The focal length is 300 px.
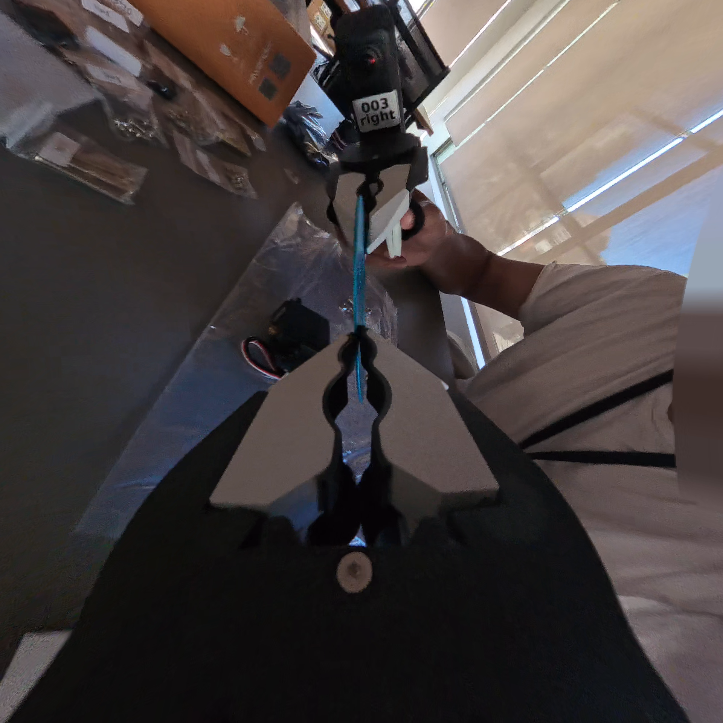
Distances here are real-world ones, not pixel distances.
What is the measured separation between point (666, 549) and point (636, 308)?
0.268 m

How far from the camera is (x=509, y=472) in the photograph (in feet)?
0.231

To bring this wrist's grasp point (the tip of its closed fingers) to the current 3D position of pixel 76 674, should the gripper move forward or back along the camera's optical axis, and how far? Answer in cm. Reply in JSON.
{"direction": "back", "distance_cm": 11.0}

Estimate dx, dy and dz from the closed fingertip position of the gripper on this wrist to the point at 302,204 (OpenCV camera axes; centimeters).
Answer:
(-6.5, -15.9, 18.1)

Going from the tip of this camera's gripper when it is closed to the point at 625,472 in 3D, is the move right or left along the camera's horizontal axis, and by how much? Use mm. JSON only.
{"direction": "right", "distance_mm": 284}

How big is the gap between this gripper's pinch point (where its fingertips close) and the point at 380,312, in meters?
0.214

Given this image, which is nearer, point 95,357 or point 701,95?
point 95,357

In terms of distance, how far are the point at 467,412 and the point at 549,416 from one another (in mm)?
390

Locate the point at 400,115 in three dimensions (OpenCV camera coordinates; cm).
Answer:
(3.5, -22.4, 27.6)

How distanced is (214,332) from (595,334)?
0.453 meters

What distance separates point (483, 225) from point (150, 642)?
3310 mm

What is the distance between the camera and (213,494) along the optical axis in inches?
2.57

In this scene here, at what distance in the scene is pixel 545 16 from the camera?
149.21 inches

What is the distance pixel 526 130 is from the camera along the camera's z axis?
3.028 metres

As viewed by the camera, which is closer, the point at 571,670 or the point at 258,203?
the point at 571,670

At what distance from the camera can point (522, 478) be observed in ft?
0.227

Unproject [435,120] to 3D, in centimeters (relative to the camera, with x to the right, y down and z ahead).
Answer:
(117.5, -384.9, 484.1)

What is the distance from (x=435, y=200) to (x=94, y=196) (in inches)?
156.52

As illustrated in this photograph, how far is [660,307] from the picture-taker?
365 millimetres

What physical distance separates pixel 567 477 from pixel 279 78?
54.4cm

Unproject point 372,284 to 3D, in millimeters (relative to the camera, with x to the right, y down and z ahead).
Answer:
(14, -96, 378)

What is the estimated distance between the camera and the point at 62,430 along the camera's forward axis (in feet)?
0.392

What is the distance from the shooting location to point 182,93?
248 mm

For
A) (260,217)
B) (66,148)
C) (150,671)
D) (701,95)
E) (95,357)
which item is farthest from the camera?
(701,95)

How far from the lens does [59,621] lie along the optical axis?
0.328 feet

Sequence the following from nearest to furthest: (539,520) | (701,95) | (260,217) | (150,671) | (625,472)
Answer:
(150,671), (539,520), (260,217), (625,472), (701,95)
